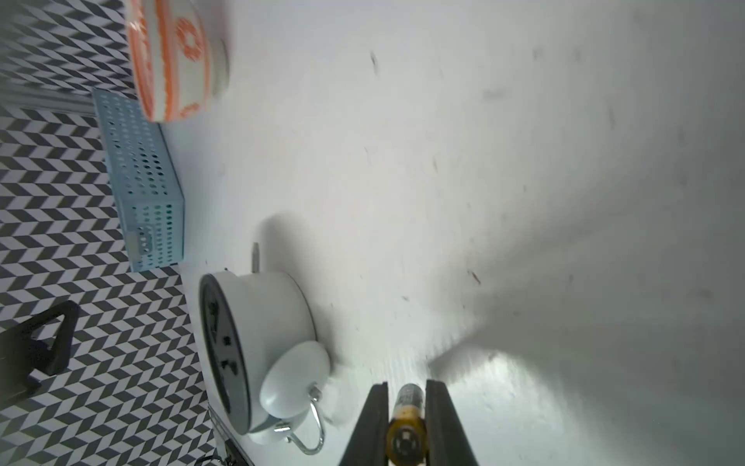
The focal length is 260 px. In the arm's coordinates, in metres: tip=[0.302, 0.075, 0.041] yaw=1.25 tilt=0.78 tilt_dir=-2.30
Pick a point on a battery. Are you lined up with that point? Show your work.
Battery: pixel (407, 417)
Going straight down, the gripper lands at: (413, 385)
Offset right in the image ≈ 0.013 m (as if seen from straight overhead; perspective puts the point's pixel left of the landing spot)
Offset up in the image ≈ 0.009 m (as if seen from straight overhead; perspective puts the point's pixel below the landing spot)
Image right, in the arm's axes = (cos(yaw), sin(yaw)) = (cos(1.25), sin(1.25)) = (0.315, 0.949)
Image up, in the arm's axes = (-sin(yaw), cos(yaw)) = (-0.949, 0.315)
Move = offset right · image right + offset up · image up = 0.013 · (0.315, 0.949) + 0.009 · (-0.949, 0.315) = (-0.004, 0.015) m
Goal = tip + move = (0.302, 0.075) + (-0.004, 0.015) = (0.298, 0.090) m
Length of the move = √((-0.004)² + 0.015²) = 0.016 m
Lined up (within 0.02 m)? 0.016 < 0.02, so yes
